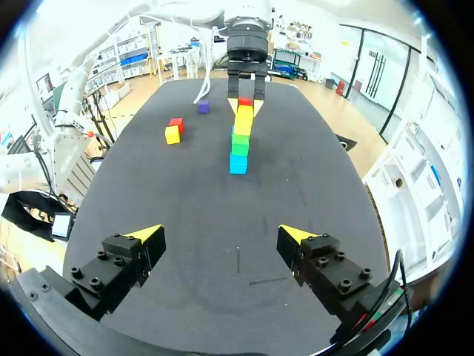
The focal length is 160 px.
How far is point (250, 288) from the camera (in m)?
0.172
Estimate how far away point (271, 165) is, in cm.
32.0
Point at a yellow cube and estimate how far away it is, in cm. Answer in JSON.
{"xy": [172, 131], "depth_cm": 33.6}
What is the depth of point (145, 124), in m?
0.411
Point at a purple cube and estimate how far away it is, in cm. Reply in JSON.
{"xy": [203, 105], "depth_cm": 42.8}
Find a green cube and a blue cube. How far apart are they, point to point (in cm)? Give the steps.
Green cube: at (241, 144), depth ≈ 27.0 cm
Blue cube: at (238, 167), depth ≈ 28.9 cm
Offset in the image plane ≈ 3.8 cm
Depth offset = 28.9 - 27.0 = 1.9 cm
Straight-line distance = √(offset in the image plane² + depth offset²) = √(3.8² + 1.9²) = 4.2 cm
